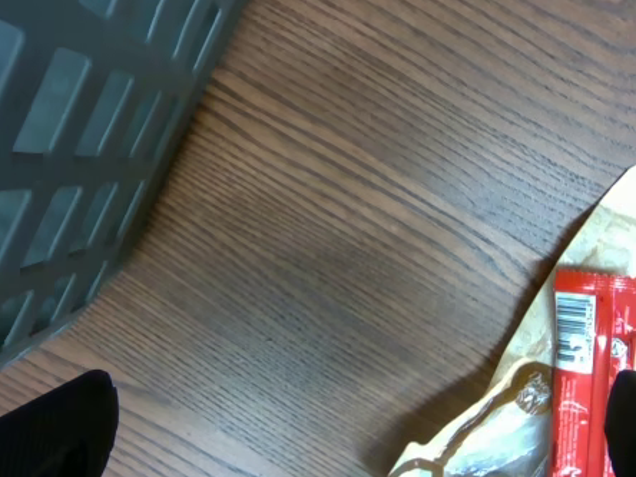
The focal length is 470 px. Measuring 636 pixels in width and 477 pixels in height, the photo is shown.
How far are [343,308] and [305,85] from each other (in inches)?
4.31

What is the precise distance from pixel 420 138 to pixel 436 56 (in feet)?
0.12

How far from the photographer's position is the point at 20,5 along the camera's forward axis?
9.7 centimetres

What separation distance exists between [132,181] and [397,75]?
12.7 centimetres

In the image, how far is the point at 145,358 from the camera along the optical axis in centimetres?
25.0

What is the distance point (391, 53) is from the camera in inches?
8.43

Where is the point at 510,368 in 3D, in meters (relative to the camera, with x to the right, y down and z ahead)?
(0.090, 0.061, 0.210)

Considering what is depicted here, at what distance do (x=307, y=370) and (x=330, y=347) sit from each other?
0.67 inches

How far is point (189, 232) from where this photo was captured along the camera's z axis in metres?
0.24

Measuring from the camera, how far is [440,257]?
0.22m

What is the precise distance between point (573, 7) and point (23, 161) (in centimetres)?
22.2

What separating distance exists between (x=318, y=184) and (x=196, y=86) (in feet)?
0.23

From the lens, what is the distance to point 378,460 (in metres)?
0.23

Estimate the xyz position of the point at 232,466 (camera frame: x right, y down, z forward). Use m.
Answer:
(-0.044, 0.120, 0.248)

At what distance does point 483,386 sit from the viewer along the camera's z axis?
0.22 m

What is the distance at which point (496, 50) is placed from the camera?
207mm

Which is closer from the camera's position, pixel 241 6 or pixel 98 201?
pixel 98 201

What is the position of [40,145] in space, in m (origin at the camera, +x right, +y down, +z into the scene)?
(-0.073, -0.025, 0.128)

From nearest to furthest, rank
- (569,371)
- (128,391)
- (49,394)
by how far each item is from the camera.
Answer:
1. (49,394)
2. (569,371)
3. (128,391)

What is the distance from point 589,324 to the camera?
0.607 ft

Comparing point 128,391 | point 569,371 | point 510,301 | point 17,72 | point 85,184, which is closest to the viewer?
point 17,72

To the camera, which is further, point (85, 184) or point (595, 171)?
point (595, 171)

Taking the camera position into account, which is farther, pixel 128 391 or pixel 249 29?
pixel 128 391
